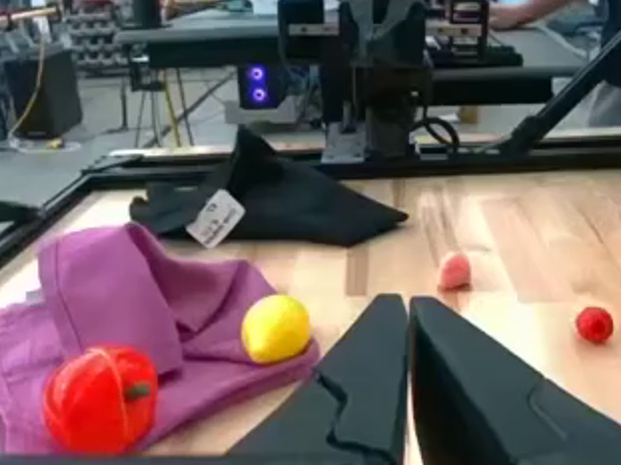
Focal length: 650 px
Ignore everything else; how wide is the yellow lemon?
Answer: 4.2 cm
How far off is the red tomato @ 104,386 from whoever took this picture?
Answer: 33.4 cm
